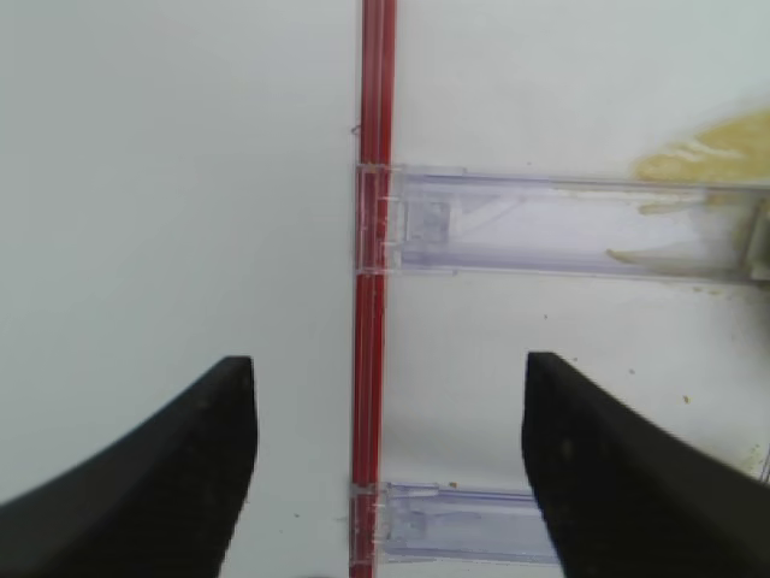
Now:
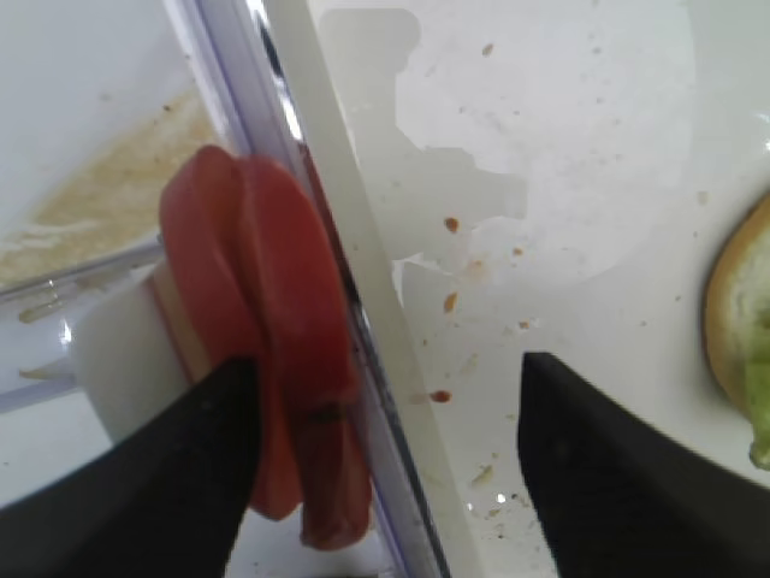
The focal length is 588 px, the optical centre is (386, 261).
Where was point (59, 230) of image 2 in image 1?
[710, 151]
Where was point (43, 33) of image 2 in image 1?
out of view
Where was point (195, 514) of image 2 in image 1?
on the gripper
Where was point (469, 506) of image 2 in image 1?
out of view
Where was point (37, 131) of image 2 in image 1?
[748, 73]
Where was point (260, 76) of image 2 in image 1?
out of view
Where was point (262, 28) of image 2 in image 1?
out of view
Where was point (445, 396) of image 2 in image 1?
out of view
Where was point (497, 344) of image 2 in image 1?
out of view
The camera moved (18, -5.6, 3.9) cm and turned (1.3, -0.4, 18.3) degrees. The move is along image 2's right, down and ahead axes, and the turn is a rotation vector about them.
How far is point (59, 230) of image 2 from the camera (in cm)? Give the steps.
In image 1: (710, 151)
Lens distortion: small
Without the rotation = (710, 151) rotated by (-1.3, 0.4, -18.3) degrees = (665, 68)
Parallax in x = 665 − 59 = 606 px
Pixels from centre = 665 − 386 = 279 px
Depth = (focal length × move right − pixels from centre × move ahead) ÷ parallax = (588 × 18 − 279 × 3.9) ÷ 606 = (10584 − 1088.1) ÷ 606 = 9495.9 ÷ 606 = 15.7 cm
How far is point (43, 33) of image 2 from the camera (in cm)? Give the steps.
In image 1: out of view, so can't triangulate
Depth ≈ 14.2 cm
